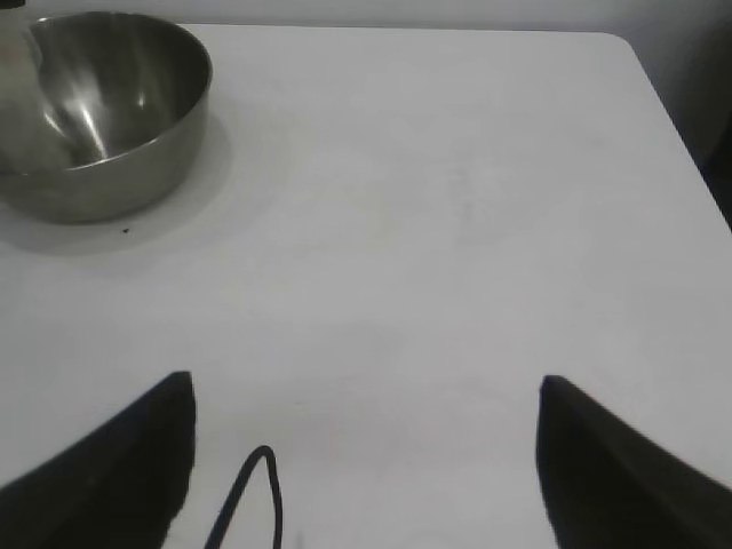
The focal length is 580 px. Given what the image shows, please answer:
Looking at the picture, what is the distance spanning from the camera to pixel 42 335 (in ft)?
1.298

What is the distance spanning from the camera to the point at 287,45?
649mm

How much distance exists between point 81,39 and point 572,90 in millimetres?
461

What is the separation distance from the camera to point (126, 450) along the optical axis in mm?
89

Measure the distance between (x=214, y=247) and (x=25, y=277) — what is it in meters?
0.134

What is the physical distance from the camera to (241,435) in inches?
13.79

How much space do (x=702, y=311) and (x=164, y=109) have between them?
464 millimetres

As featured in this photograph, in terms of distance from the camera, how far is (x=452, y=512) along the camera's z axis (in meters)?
0.322

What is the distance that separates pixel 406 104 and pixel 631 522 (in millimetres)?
533

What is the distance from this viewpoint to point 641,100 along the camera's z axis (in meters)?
0.582

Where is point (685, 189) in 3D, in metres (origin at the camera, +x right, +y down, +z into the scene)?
(0.265, -0.061, 0.496)

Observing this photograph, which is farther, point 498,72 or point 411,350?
point 498,72

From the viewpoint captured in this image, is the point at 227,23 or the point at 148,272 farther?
the point at 227,23

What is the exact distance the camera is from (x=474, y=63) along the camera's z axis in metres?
0.626

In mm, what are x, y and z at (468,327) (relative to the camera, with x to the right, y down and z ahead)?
(68, 45, 402)

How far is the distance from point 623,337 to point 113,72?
1.564 ft

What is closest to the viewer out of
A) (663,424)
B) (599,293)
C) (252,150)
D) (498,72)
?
(663,424)

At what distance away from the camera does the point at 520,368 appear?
38.1 centimetres

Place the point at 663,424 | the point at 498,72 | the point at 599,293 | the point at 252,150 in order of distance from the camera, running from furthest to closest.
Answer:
the point at 498,72, the point at 252,150, the point at 599,293, the point at 663,424

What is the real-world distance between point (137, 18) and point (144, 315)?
0.269m

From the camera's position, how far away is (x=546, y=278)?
0.431m

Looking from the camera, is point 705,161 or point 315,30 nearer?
point 315,30

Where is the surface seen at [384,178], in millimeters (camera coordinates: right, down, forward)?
(13, -71, 503)
